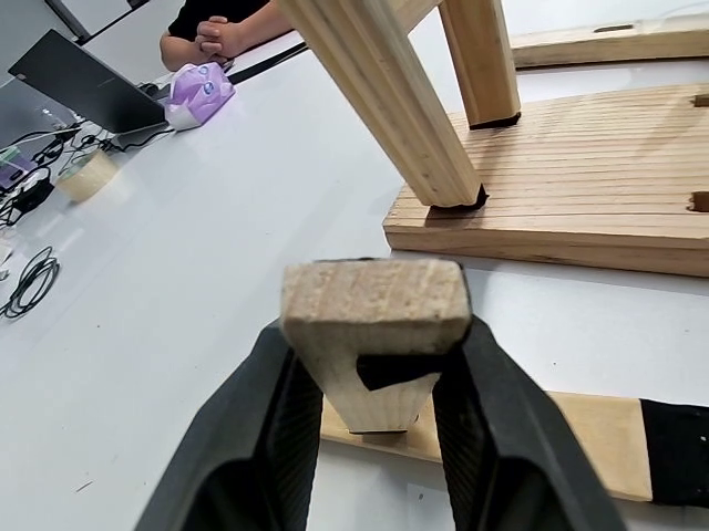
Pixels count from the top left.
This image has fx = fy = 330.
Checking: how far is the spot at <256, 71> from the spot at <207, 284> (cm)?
61.7 centimeters
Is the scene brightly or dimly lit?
The scene is brightly lit.
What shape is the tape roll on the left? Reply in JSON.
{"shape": "round"}
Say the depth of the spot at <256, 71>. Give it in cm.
72.1 centimeters
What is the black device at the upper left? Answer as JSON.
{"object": "laptop"}
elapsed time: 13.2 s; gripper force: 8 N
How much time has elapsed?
13.2 s
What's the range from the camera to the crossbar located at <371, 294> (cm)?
5.8 centimeters
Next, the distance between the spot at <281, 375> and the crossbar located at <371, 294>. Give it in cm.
2.4 centimeters
